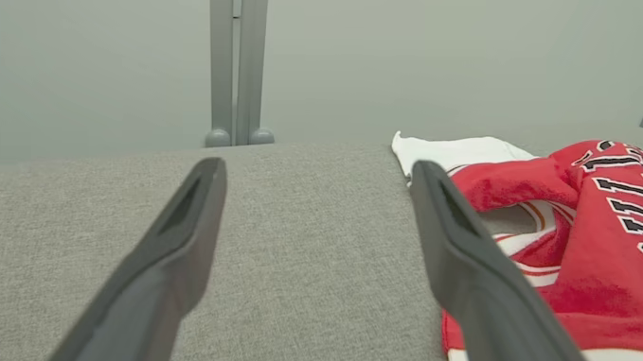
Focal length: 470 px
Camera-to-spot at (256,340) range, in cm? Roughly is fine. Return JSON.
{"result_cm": 24}

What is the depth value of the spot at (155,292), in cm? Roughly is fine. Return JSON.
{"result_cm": 7}

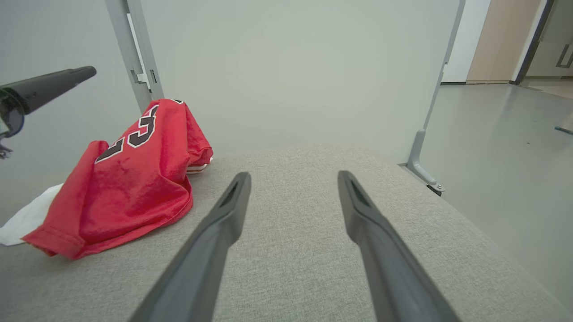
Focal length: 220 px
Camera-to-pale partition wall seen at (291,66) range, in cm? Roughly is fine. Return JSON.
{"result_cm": 69}

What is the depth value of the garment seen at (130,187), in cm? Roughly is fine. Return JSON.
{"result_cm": 27}

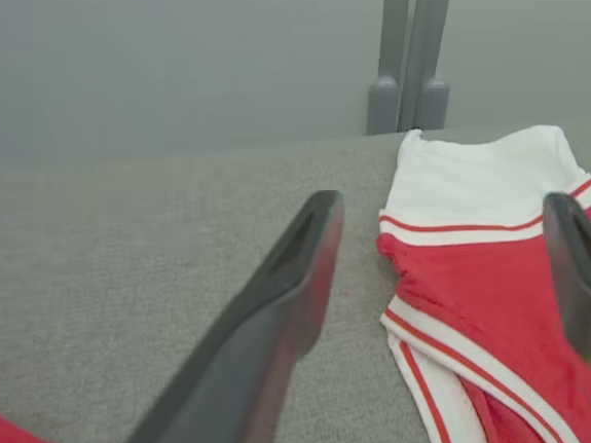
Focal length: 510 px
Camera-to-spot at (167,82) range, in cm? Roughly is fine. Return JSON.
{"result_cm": 62}

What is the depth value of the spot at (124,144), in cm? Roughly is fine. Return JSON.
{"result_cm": 68}

